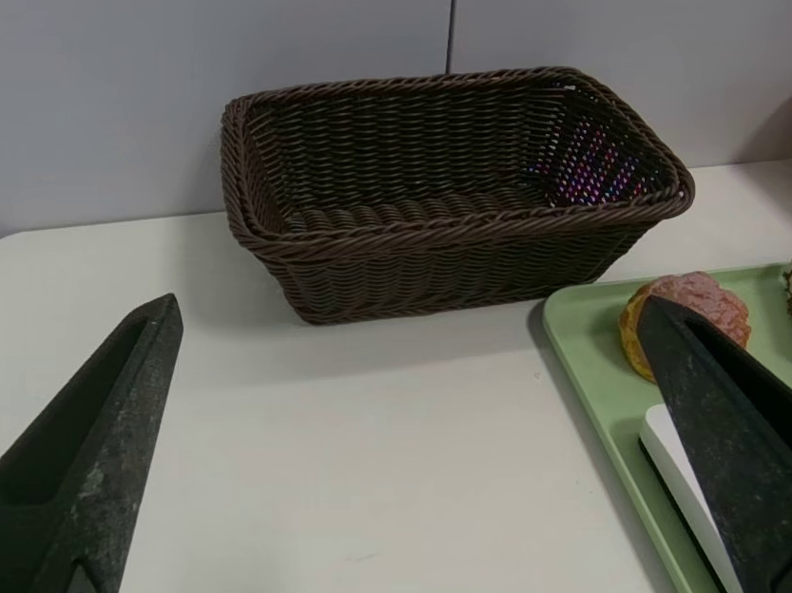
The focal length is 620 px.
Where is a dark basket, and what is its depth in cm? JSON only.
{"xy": [447, 192], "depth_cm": 53.7}
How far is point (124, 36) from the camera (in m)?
0.441
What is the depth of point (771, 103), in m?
0.546
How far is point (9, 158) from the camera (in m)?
0.488
